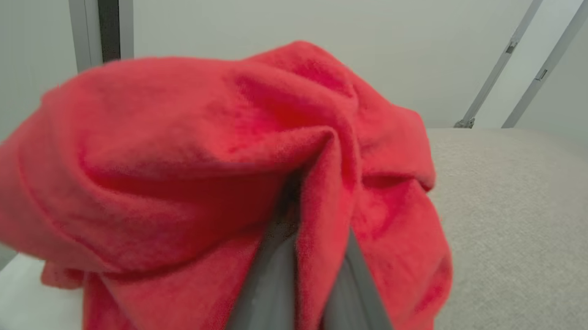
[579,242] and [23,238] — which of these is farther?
[579,242]

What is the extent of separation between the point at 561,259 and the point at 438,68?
2.359 feet

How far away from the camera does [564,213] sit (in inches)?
12.76

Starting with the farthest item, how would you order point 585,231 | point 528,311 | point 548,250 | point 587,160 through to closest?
point 587,160 > point 585,231 > point 548,250 > point 528,311

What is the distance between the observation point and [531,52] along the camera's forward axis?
2.618 feet

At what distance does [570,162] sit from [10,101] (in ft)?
2.889

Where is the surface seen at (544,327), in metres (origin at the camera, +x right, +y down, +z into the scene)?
(0.169, 0.111, 0.187)

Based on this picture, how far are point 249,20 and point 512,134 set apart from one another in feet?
1.724

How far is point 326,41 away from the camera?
24.27 inches

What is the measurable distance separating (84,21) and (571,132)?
1064 millimetres

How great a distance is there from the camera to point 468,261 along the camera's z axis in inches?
8.96

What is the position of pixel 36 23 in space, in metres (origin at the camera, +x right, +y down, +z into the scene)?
(-0.336, -0.185, 0.394)

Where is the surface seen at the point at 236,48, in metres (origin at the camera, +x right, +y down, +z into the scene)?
(-0.103, -0.210, 0.545)

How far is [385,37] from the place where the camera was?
682 millimetres

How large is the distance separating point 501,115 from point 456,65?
0.218 metres

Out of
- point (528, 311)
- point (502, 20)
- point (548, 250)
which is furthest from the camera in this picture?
point (502, 20)

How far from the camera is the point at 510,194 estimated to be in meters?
0.333

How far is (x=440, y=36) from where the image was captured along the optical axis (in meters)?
0.763

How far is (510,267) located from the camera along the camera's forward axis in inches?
9.09

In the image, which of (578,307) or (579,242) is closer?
(578,307)

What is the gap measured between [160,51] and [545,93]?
3.118 feet

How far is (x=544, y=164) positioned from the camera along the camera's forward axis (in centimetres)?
43.4

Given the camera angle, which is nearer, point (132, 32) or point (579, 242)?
point (579, 242)
